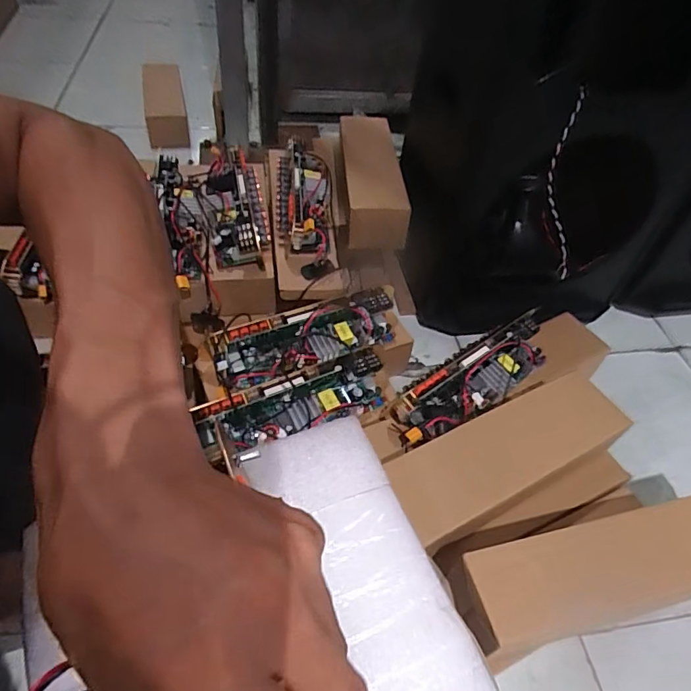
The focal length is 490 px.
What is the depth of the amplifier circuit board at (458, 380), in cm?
66.7
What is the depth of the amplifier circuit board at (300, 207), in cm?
78.9
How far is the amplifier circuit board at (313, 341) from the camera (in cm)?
68.7
